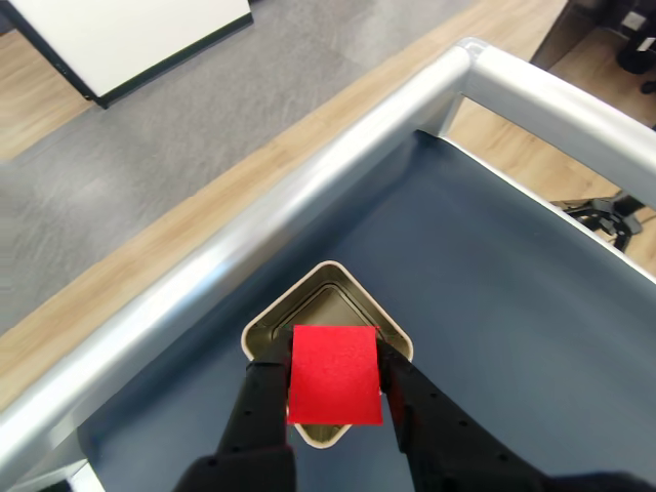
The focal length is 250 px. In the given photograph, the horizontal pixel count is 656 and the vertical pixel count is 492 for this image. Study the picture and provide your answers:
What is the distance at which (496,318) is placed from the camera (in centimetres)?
23.5

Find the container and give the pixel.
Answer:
(264, 319)
